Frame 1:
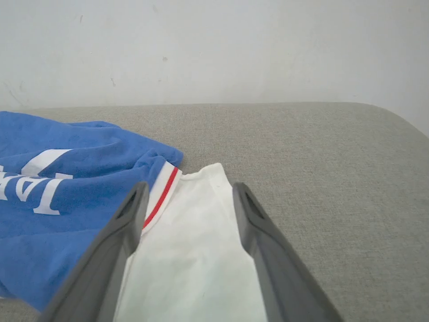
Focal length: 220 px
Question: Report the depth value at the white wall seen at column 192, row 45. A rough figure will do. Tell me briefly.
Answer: Depth: 18 in.

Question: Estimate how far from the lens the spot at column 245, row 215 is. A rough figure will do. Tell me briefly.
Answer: Estimated at 4 in.

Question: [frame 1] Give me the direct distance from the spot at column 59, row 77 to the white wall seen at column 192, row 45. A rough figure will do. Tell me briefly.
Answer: Estimated: 13 in.

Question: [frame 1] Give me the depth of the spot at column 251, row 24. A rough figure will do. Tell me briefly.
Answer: Approximately 17 in.

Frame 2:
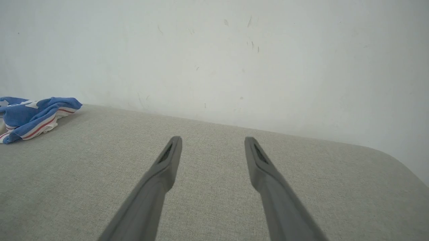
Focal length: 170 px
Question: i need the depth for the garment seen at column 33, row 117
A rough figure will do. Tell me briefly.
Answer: 15 in, roughly.

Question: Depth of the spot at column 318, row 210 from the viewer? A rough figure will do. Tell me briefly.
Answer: Roughly 10 in.

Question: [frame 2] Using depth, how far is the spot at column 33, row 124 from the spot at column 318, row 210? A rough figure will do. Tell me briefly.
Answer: Best guess: 23 in.

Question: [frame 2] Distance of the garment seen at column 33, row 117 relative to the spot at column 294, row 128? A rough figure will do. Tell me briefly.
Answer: About 29 in apart.

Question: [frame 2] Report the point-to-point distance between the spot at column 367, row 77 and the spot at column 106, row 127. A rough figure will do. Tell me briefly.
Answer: The distance is about 28 in.

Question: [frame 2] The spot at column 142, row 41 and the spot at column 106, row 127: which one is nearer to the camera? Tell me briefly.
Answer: The spot at column 106, row 127, by the look of it.

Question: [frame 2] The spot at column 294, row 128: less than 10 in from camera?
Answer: No

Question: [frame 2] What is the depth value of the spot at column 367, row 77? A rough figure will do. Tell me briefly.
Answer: Close to 17 in.

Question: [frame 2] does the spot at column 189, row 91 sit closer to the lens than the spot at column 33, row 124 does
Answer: No

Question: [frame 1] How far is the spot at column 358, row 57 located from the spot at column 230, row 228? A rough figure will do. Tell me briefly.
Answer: My estimate is 20 in.

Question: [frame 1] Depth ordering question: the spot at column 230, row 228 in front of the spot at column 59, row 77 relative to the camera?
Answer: Yes

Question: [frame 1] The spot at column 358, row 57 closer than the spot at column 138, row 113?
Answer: No

